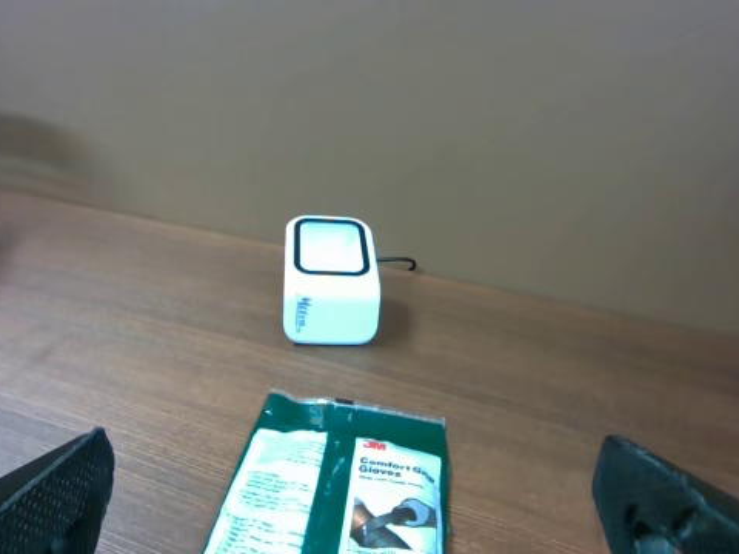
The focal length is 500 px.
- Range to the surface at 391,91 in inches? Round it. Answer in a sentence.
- The surface at 391,91 lies at roughly 22 in from the camera.
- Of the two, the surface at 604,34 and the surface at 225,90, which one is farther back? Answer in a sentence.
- Measured from the camera, the farther of the surface at 604,34 and the surface at 225,90 is the surface at 225,90.
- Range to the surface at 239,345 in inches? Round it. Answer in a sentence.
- The camera sees the surface at 239,345 at a depth of 18 in.
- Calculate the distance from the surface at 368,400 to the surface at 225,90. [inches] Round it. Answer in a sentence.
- Measured point to point, the surface at 368,400 and the surface at 225,90 are 17 in apart.
